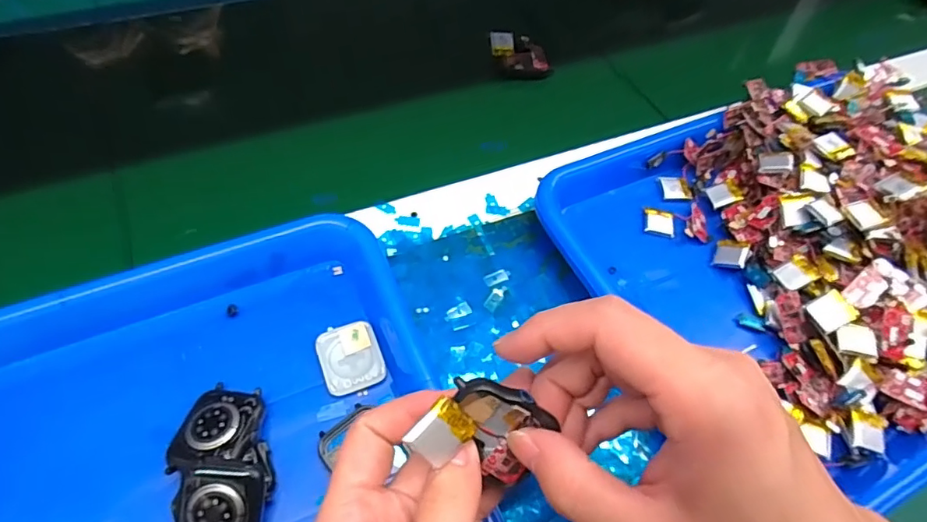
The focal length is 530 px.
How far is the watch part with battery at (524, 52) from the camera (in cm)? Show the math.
Endpoints: (492, 55), (546, 55)
True size ≈ 4.8 cm
Size in the image = 546 - 492 = 54 px
Distance = focal length · true size / size in the image = 530 · 4.8 / 54 = 47.1 cm
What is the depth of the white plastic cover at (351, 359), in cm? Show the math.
Endpoints: (339, 326), (359, 391)
True size ≈ 3.9 cm
Size in the image = √((359 - 339)² + (391 - 326)²) = 68 px
Distance = focal length · true size / size in the image = 530 · 3.9 / 68 = 30.4 cm
